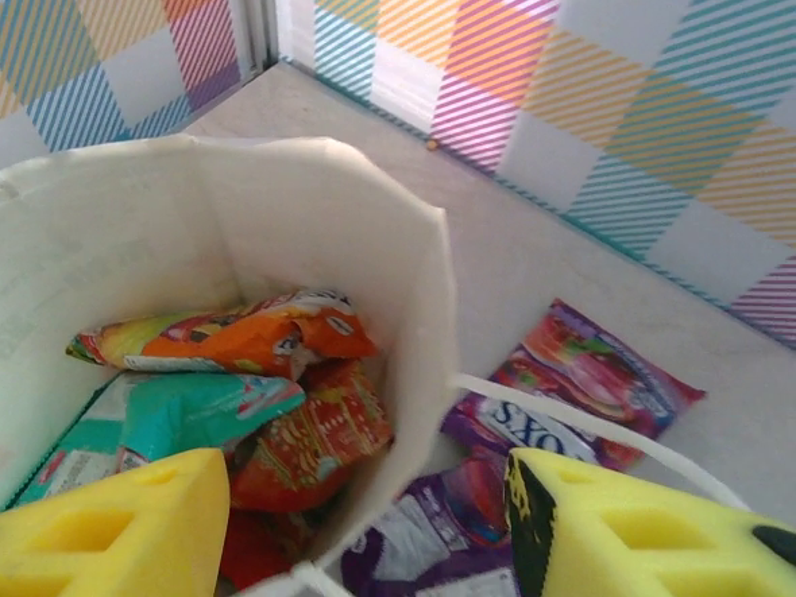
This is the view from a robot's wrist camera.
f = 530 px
Sweeping a vertical line from the image's left edge toward its right, would it reach the purple packets @ (580, 383) before the orange packet @ (243, 336)?
Answer:
no
Which way should a wrist camera swing, left or right, to re-center its view from the teal-green packet @ (189, 410) to the purple packets @ (580, 383)?
Answer:
right
Would the purple packets @ (580, 383) lead if the purple packets @ (580, 383) and the orange packet @ (243, 336) got reeled in toward the camera together?
Answer:
no
Which way should the camera pan to bring the teal-green packet @ (189, 410) to the centre of the view, left or right?
Answer:
left
If this photo were flipped upside down, would the red patterned packet @ (317, 444) appear above the orange packet @ (243, 336)?
Answer:
yes
